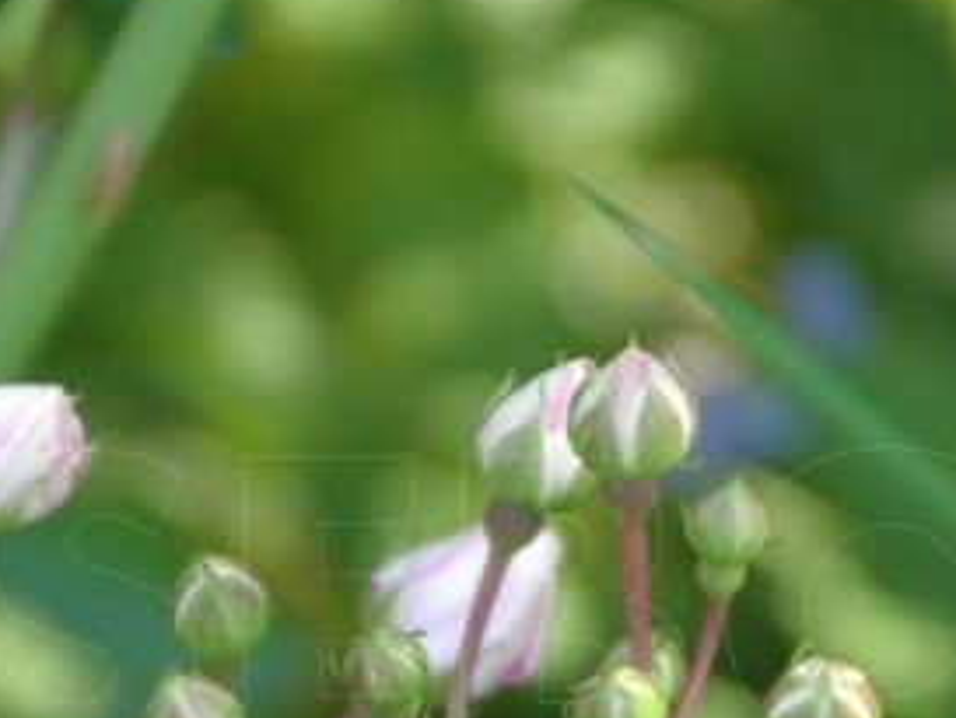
- I'm about to grab the pink flower bud at (449, 597). How wide is it?
- I'd say 1.2 centimetres.
